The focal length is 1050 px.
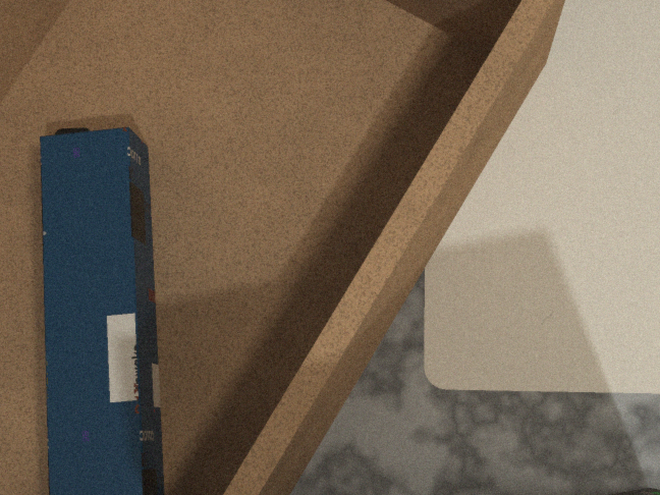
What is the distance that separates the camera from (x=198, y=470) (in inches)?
21.04

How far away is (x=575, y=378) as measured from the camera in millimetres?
528

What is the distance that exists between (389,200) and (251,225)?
0.244ft

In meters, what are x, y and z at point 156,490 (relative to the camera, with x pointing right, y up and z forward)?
(-0.085, -0.118, 0.515)

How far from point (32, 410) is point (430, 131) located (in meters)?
0.25

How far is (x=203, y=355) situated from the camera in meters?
0.55

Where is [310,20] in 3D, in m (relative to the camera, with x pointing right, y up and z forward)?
(-0.011, 0.124, 0.573)

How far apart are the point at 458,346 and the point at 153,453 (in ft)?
0.53

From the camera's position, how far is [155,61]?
1.893ft

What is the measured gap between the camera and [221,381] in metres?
0.54

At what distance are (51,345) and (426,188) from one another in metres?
0.20

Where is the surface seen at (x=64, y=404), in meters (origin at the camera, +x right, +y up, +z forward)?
(-0.127, -0.075, 0.504)

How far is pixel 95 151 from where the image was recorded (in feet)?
1.73

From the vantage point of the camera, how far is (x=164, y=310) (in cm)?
55.1

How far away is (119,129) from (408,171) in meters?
0.15

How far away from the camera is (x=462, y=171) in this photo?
46.8cm

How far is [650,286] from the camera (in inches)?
20.95
